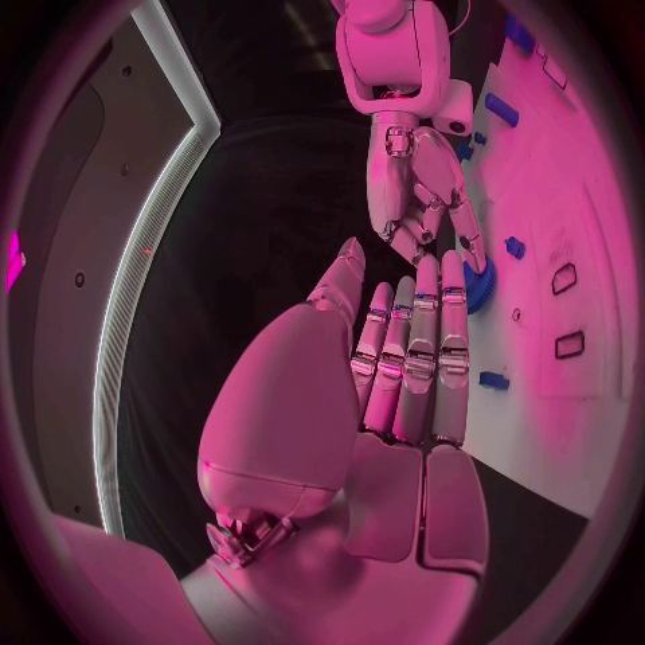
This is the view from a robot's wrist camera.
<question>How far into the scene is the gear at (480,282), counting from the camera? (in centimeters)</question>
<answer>16.0 centimeters, roughly.</answer>
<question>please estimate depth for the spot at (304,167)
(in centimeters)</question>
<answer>Maybe 69.9 centimeters.</answer>
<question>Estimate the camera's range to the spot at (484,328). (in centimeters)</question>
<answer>Somewhere near 16.0 centimeters.</answer>
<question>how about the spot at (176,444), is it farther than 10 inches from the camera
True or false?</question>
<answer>true</answer>
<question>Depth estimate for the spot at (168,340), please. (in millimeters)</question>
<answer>About 645 millimeters.</answer>
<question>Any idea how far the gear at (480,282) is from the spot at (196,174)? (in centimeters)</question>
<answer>It comes to 153.8 centimeters.</answer>
